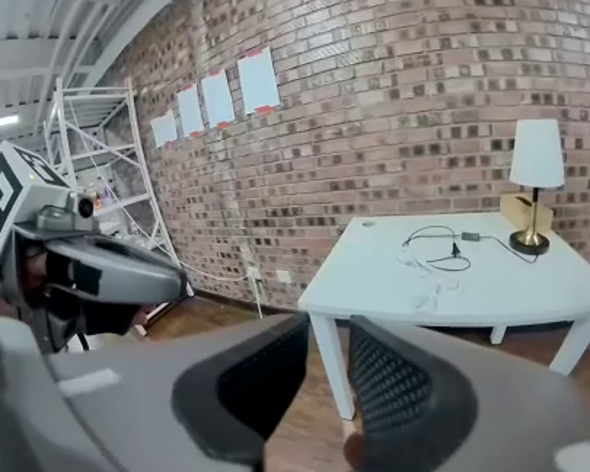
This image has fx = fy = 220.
(1) the white table at (509, 292) vs point (232, 130), which is further away
Tell me briefly.
Solution: Point (232, 130) is further away.
(2) how far away is the white table at (509, 292) from the lamp at (533, 182)
Tell me briefly.
Solution: Approximately 293 millimetres.
(3) From this vantage point, how far off is point (152, 257)? Tell me briefly.
Solution: That's 185 millimetres.
(4) is the camera less than 1000 millimetres away from point (348, 276)
Solution: Yes.
(5) Am I right that the lamp at (533, 182) is closer to the camera than point (137, 206), or not?
Solution: Yes.
(6) Depth to point (413, 227), please. Tell me briefly.
Solution: Looks like 775 millimetres.
